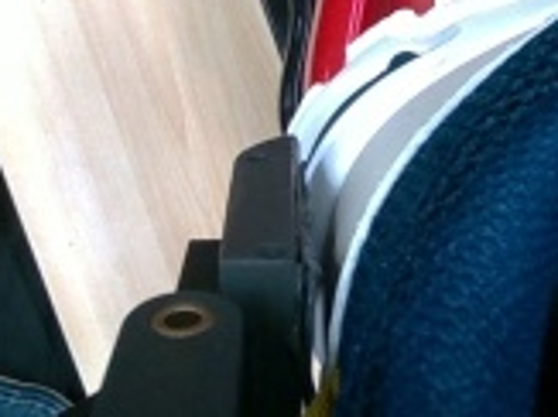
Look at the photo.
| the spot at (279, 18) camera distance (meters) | 0.479 |
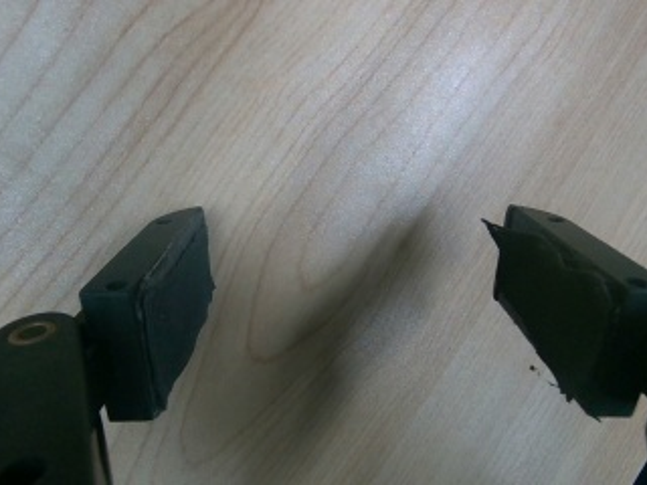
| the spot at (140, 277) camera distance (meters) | 0.068 |
